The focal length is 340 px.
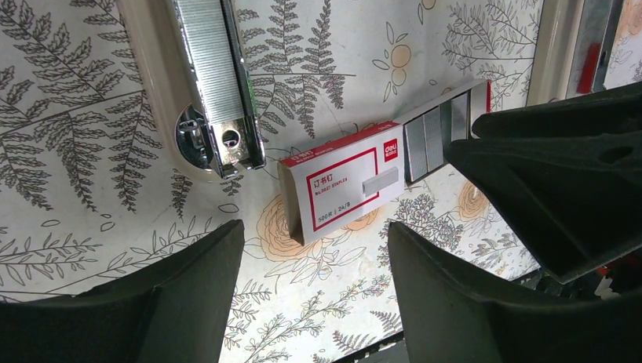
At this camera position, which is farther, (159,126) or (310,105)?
(310,105)

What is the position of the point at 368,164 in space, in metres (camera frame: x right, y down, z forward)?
(0.022, -0.008, 0.160)

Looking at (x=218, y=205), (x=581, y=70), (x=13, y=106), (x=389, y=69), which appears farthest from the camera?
(x=581, y=70)

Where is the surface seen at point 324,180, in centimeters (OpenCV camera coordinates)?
(0.2, 0.0, 14.5)

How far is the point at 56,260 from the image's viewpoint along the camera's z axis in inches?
4.75

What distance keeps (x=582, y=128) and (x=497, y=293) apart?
121 millimetres

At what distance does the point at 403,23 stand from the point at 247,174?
102 mm

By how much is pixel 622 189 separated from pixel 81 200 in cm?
19.3

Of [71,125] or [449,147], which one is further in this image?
[449,147]

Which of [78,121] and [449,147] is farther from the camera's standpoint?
[449,147]

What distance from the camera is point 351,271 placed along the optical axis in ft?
0.666

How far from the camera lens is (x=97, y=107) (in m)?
0.111

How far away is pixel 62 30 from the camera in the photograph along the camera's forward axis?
3.93 inches

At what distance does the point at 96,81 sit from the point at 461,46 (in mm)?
173

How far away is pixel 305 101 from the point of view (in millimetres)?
149

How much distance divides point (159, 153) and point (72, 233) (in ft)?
0.137

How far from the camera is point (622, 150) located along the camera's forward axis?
0.363 feet

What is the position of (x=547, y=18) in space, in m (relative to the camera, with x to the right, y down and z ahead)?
(0.140, -0.101, 0.207)

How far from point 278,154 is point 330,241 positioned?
0.202 ft

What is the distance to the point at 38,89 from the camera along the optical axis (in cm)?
10.2

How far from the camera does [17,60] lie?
0.097m

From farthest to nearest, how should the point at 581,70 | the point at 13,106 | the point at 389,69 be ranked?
the point at 581,70 > the point at 389,69 > the point at 13,106

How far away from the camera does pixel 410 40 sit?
0.543 ft
